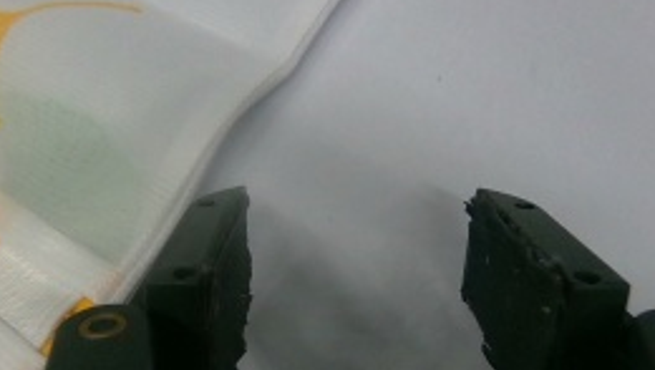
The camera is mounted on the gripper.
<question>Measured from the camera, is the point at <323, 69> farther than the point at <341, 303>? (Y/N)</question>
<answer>Y</answer>
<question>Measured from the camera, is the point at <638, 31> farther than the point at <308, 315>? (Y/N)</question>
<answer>Y</answer>
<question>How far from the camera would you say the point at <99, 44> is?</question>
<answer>13.8 centimeters</answer>
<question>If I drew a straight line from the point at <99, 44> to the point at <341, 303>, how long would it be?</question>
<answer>8.9 centimeters</answer>
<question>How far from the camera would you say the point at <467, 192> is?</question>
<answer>13.0 centimeters</answer>
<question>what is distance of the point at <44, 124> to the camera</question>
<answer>12.8 centimeters</answer>
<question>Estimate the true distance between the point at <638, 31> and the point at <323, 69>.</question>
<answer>8.7 centimeters</answer>
